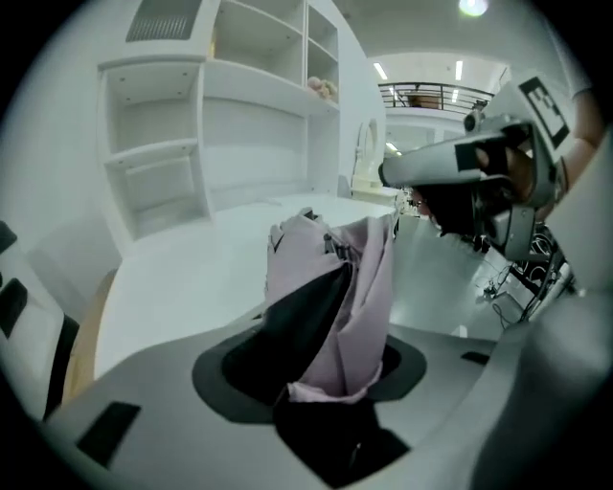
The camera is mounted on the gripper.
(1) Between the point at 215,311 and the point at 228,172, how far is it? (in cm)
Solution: 63.4 centimetres
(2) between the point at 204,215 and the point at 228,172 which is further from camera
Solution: The point at 228,172
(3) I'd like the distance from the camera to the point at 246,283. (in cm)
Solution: 19.0 centimetres
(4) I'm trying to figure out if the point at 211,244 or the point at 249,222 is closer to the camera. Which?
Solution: The point at 211,244
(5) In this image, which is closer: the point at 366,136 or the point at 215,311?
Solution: The point at 215,311
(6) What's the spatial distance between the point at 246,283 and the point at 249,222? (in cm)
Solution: 27.4 centimetres
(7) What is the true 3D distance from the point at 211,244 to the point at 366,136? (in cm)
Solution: 171.9 centimetres
